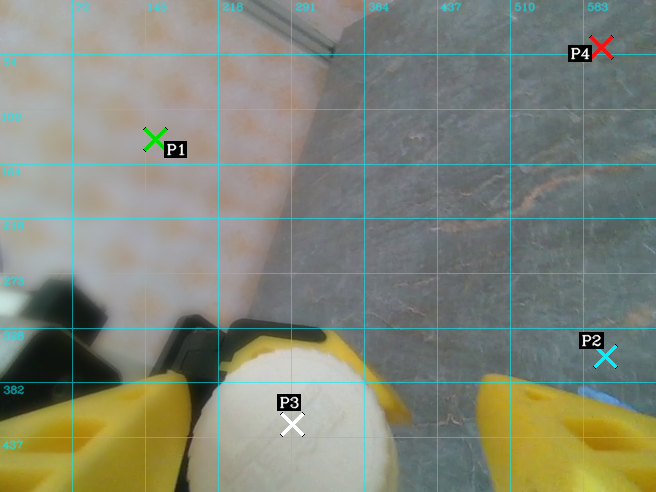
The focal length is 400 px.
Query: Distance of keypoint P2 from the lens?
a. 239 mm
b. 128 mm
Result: a. 239 mm
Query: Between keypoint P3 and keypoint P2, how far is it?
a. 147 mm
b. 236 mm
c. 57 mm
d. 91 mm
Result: b. 236 mm
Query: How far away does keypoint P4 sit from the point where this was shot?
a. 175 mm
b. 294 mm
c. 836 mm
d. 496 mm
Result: b. 294 mm
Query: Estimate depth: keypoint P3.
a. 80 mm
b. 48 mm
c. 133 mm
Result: a. 80 mm
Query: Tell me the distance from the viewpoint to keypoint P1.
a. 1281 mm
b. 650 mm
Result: b. 650 mm
